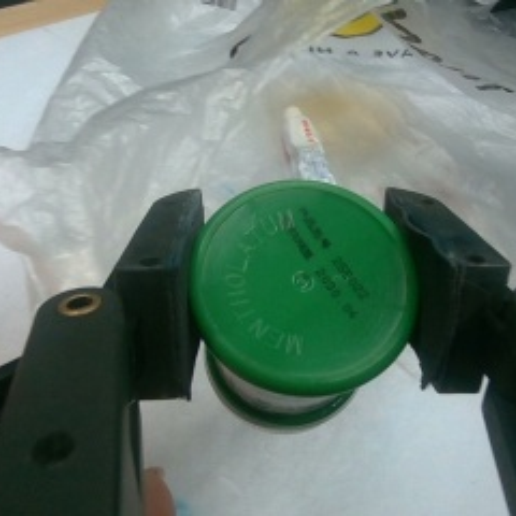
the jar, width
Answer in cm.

3.5

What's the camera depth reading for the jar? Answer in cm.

7.2

